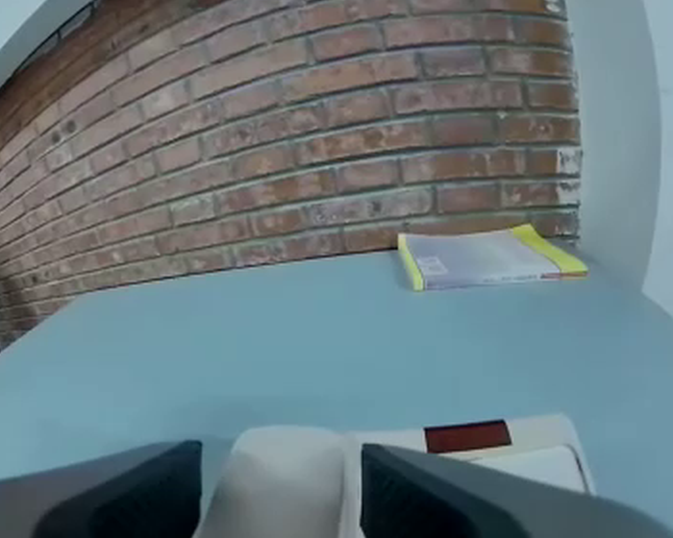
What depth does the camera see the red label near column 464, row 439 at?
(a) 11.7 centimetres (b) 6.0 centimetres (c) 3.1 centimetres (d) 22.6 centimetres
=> a
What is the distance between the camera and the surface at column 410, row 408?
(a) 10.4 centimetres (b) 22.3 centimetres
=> b
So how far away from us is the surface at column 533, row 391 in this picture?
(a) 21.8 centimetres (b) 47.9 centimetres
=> a
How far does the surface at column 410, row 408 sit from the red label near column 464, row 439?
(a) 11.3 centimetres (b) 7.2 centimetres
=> a
